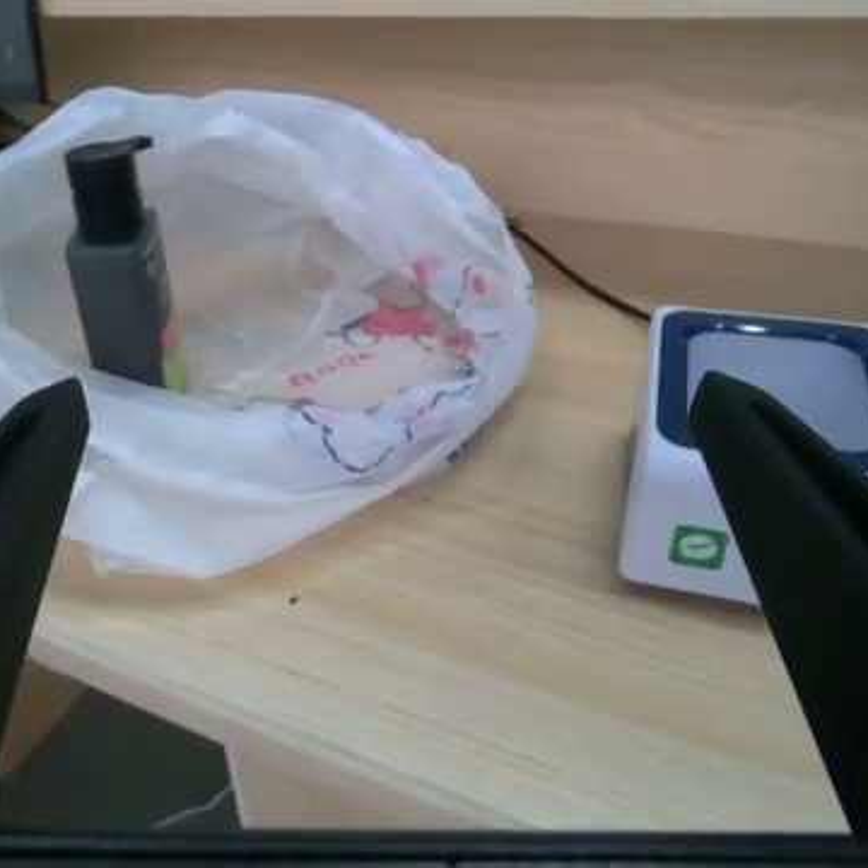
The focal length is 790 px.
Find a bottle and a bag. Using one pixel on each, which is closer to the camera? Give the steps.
Bottle: pixel (116, 266), depth ≈ 36.0 cm
Bag: pixel (348, 268), depth ≈ 52.8 cm
Compare the depths: 36.0 < 52.8
Answer: bottle
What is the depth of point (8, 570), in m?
0.093
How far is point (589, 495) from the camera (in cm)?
35.8
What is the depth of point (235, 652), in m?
0.298
